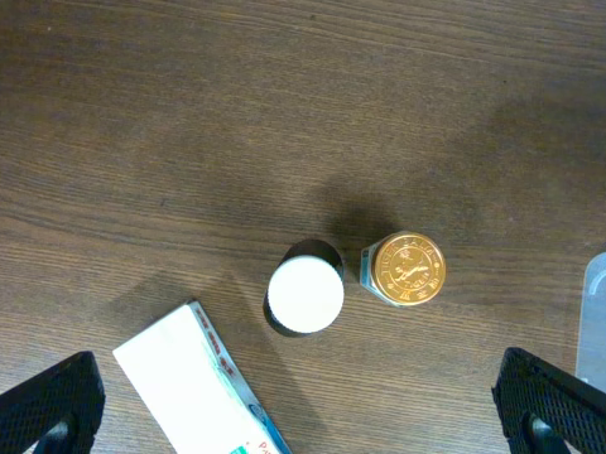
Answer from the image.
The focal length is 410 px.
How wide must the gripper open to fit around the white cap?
3.0 centimetres
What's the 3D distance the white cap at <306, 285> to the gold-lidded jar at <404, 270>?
7.9 centimetres
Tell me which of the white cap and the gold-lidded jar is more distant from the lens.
the gold-lidded jar
